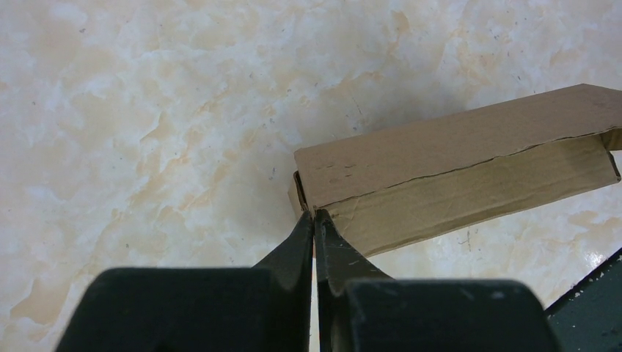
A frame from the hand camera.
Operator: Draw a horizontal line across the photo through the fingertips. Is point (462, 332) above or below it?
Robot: Below
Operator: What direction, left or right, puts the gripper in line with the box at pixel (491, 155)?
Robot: Right
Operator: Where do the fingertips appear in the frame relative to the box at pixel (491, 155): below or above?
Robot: Below
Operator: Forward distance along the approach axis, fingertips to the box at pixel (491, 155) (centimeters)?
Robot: Approx. 1.7cm
